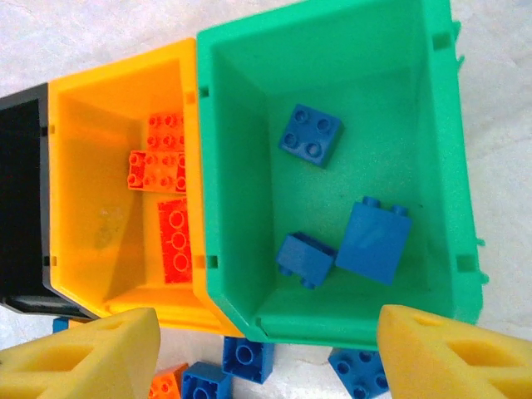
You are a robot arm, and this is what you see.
If the arm must stay on the far side of the blue brick located at (x=248, y=361) from the orange lego located at (x=165, y=384), which side of the blue brick located at (x=248, y=361) should it be on, left or right? right
Scanning the photo from top to bottom, which of the blue lego located at (x=311, y=136) or the orange lego located at (x=165, y=384) would you reach first? the blue lego
Which direction, right or left in the image, do you nudge the blue brick located at (x=248, y=361) to move it nearer the orange lego located at (x=165, y=384)? left
